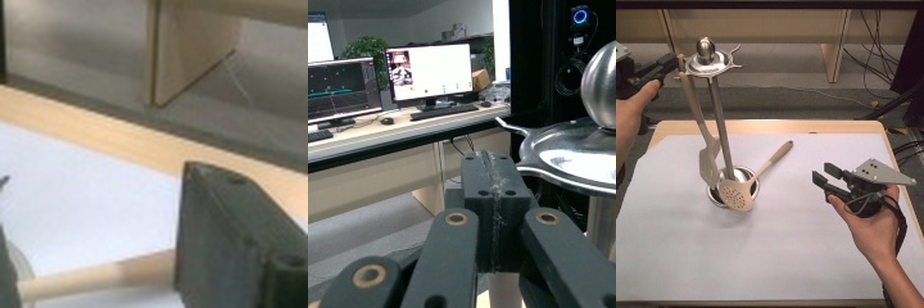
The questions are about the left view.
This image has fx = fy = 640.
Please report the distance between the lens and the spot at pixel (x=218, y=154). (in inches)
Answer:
22.6
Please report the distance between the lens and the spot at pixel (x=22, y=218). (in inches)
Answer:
17.8
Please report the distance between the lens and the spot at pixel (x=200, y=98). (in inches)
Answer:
85.0
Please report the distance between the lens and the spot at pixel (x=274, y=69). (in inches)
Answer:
92.9
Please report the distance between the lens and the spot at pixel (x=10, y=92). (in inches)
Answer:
25.8
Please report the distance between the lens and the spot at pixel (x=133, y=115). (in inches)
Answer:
80.1
